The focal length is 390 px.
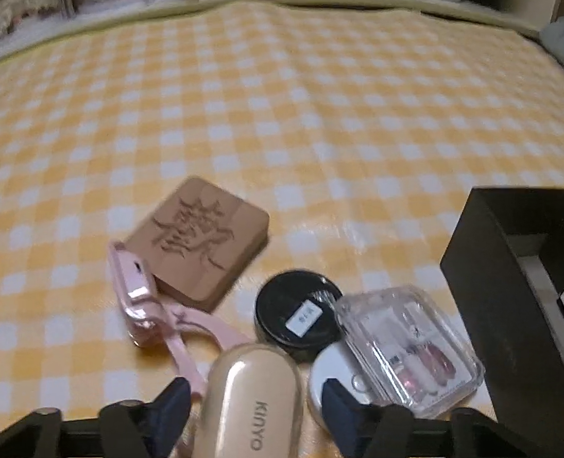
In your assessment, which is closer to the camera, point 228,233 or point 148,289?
point 148,289

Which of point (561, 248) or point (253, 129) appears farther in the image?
point (253, 129)

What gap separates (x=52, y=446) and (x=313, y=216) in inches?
8.39

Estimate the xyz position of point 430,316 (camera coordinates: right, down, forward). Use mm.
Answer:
(89, 49, 211)

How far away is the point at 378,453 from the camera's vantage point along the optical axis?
2.73 inches

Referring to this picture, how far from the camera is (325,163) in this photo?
11.37 inches

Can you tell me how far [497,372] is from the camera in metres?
0.17

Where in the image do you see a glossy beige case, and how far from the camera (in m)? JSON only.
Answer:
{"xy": [250, 418], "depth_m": 0.126}

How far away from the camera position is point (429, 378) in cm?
17.1

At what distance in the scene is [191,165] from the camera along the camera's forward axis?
10.98 inches

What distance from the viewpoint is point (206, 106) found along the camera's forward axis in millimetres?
330

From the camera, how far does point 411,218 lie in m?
0.26

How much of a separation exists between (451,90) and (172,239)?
0.35 m

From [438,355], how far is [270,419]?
10.8cm

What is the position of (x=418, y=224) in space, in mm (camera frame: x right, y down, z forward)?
(97, -5, 259)

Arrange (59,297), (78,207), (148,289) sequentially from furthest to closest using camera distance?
1. (78,207)
2. (59,297)
3. (148,289)

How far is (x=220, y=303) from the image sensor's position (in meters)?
0.21

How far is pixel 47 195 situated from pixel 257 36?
0.30 meters
